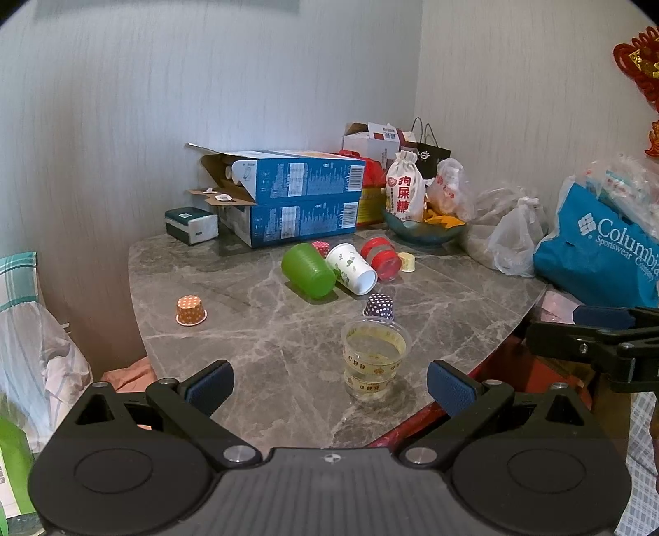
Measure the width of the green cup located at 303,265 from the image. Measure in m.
About 0.063 meters.
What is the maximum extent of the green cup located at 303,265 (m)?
About 0.101 meters.
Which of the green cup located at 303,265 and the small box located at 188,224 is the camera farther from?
The small box.
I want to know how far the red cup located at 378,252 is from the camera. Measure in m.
About 0.578 meters.
